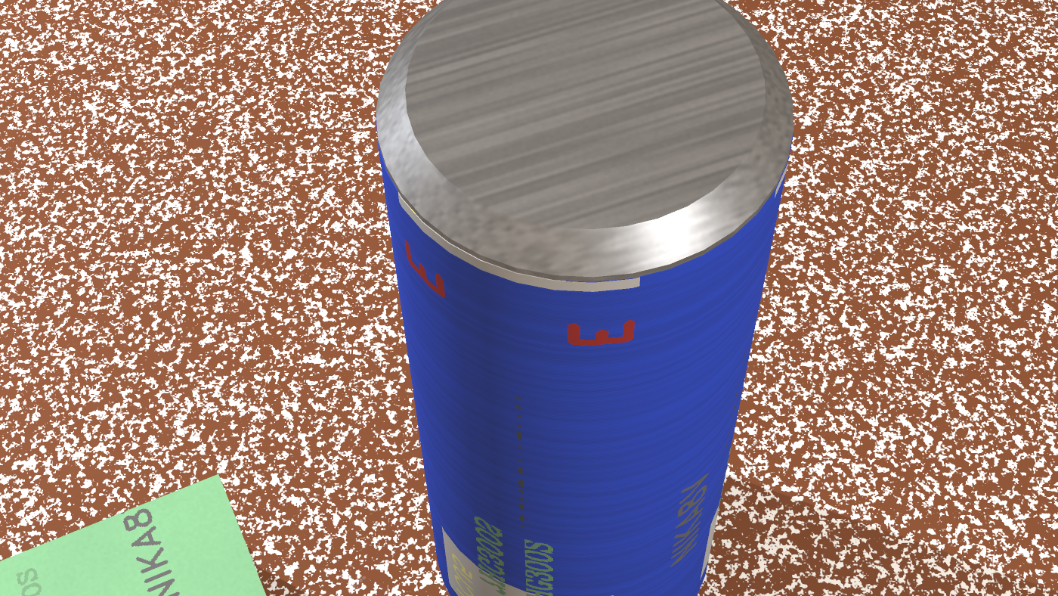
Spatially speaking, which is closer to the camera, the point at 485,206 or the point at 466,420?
the point at 485,206

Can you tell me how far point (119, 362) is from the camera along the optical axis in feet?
1.080

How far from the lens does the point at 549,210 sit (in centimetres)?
18.2

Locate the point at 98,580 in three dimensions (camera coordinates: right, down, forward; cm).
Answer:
(-7.5, 4.9, 26.9)

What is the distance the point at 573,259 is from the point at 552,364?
0.021 metres

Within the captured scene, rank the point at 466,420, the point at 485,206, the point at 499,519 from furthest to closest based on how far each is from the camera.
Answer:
the point at 499,519 → the point at 466,420 → the point at 485,206

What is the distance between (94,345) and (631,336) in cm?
17.4

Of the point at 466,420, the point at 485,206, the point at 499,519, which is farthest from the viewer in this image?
the point at 499,519

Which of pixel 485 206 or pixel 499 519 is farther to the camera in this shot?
pixel 499 519

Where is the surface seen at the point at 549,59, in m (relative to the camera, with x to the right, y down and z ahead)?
(0.003, -0.030, 0.196)

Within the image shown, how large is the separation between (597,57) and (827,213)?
0.165 meters

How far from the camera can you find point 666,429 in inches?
8.56

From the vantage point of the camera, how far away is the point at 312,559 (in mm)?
303

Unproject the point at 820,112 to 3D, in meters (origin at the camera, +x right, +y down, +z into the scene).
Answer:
(0.069, -0.044, 0.366)

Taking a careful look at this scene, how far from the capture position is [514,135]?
18.9 cm

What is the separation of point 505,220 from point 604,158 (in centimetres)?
1.5

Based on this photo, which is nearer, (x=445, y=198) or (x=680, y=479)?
(x=445, y=198)

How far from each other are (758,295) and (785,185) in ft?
0.480

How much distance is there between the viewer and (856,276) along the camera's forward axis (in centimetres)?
34.0

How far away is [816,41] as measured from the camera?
0.379 meters

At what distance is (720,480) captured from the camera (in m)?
0.256

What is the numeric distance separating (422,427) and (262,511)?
0.077 meters

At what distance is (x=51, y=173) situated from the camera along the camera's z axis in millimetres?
359
